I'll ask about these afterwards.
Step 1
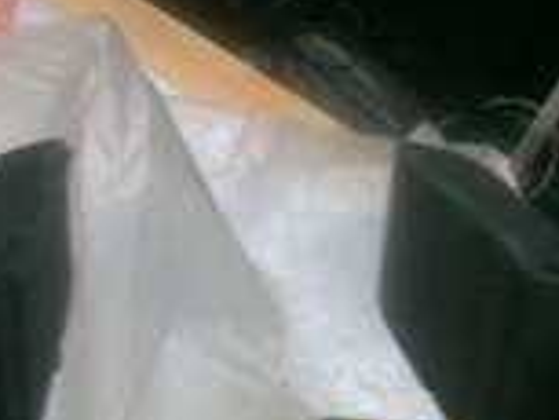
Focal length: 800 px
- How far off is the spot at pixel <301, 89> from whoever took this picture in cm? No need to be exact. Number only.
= 188
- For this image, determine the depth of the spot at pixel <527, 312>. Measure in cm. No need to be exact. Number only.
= 8
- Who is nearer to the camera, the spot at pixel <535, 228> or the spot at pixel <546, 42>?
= spot at pixel <535, 228>
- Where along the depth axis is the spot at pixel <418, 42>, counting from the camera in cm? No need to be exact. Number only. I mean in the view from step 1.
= 197
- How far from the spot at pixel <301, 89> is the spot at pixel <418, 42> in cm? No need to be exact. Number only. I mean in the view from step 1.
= 32
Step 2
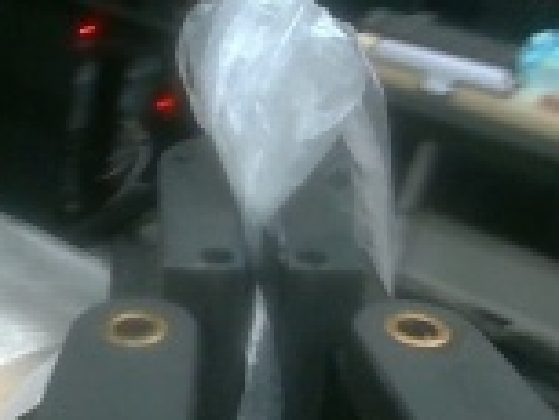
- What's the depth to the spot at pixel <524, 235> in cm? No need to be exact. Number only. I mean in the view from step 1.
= 8
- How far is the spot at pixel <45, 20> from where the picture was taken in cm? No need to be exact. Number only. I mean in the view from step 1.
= 48
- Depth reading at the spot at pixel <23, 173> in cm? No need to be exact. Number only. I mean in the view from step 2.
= 159
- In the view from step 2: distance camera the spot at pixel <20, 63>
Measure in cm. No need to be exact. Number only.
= 146
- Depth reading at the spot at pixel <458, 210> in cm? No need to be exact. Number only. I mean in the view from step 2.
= 164
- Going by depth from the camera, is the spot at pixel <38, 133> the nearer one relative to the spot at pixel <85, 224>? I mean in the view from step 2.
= Yep.
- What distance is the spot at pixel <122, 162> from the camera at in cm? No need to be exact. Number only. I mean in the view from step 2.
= 193
